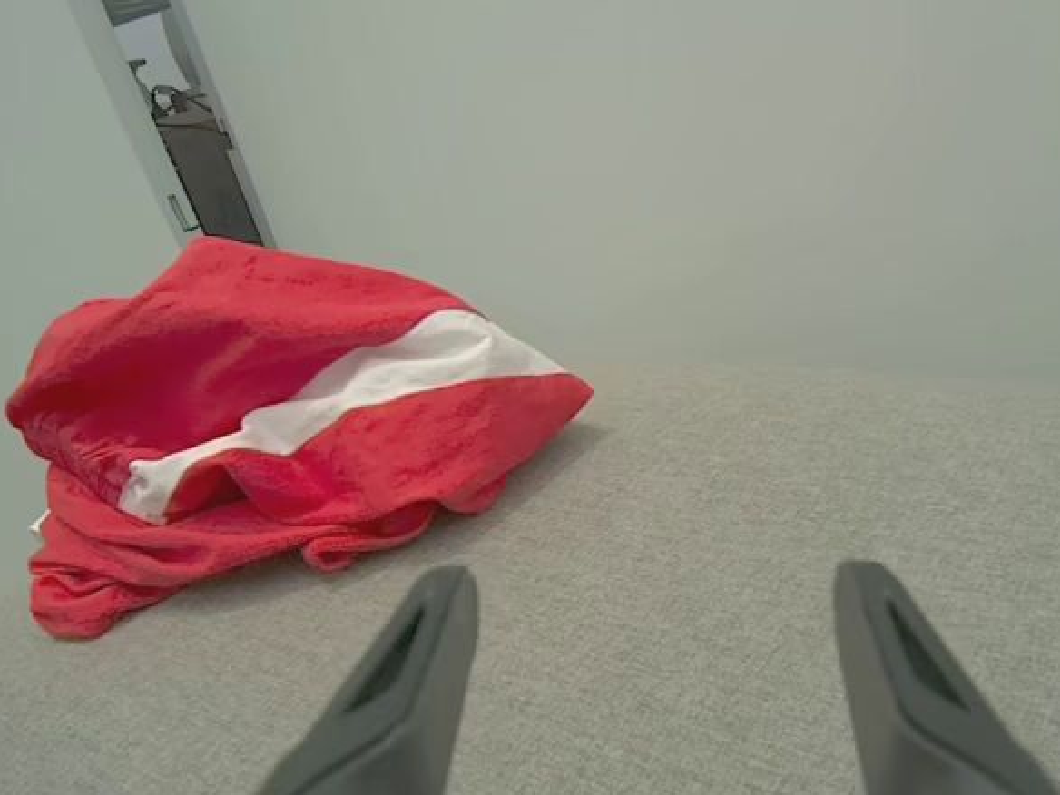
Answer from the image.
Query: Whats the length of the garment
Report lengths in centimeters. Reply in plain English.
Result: My estimate is 21.4 cm.
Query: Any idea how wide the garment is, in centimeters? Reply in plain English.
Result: Maybe 14.0 cm.
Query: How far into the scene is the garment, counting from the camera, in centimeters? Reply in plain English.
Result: It's 37.1 cm away.
